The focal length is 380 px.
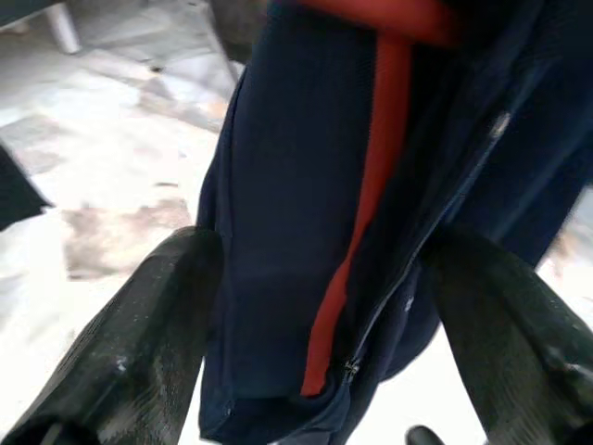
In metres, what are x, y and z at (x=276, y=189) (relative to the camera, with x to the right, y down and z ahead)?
(-0.007, -0.010, 0.109)

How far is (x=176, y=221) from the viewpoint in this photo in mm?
923

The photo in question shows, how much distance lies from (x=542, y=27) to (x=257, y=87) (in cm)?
6.0

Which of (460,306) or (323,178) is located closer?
(460,306)

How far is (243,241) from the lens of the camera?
12.3 centimetres

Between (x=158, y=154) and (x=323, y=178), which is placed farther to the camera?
(x=158, y=154)

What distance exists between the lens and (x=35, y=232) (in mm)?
866

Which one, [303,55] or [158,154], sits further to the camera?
[158,154]

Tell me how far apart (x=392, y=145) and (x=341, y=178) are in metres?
0.016

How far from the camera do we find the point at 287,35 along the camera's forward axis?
83mm

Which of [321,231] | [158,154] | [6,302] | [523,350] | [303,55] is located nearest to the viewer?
[523,350]

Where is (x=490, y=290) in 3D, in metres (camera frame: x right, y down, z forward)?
(0.036, 0.013, 0.071)

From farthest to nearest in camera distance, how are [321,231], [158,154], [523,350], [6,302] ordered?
1. [158,154]
2. [6,302]
3. [321,231]
4. [523,350]

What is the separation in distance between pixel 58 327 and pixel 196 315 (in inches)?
33.45

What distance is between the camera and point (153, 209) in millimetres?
935

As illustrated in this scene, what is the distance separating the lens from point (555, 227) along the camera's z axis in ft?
0.372

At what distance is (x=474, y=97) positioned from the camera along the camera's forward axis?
6.8 centimetres

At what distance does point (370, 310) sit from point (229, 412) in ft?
0.350

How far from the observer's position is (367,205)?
10.2 centimetres

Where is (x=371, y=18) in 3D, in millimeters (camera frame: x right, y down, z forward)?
(14, -41, 74)

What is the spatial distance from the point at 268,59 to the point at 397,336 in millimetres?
89

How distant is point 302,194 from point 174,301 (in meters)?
0.053

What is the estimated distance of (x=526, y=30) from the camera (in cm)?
6.3
